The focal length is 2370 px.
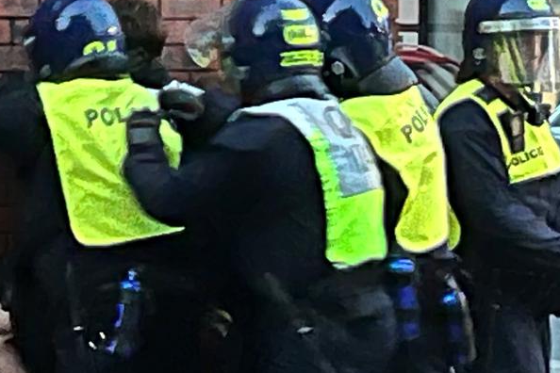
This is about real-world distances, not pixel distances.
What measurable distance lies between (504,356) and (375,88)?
3.49 feet

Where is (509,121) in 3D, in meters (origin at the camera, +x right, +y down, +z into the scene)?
(0.68, -0.19, 7.09)

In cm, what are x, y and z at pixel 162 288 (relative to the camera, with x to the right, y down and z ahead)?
(-32, 28, 645)

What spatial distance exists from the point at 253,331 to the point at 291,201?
46cm

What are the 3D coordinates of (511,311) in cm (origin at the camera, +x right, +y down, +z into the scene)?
(70, 38, 717)

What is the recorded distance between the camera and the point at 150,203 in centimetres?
596

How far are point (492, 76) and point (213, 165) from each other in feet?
5.10

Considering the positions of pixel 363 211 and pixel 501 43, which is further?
pixel 501 43

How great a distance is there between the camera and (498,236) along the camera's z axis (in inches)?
275

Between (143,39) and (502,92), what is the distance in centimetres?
108

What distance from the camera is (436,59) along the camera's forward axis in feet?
38.4

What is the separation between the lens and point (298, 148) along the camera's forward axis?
5.94 metres

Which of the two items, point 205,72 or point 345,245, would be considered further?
point 205,72

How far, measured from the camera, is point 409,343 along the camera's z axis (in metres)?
6.40

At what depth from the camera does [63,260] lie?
6457 millimetres

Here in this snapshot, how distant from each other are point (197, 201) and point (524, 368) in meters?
1.67

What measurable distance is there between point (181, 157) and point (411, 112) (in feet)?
2.15

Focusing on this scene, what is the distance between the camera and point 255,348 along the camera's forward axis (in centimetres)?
623

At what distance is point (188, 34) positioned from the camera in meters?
7.27

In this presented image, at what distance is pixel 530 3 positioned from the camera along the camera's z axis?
289 inches

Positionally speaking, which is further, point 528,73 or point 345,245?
point 528,73
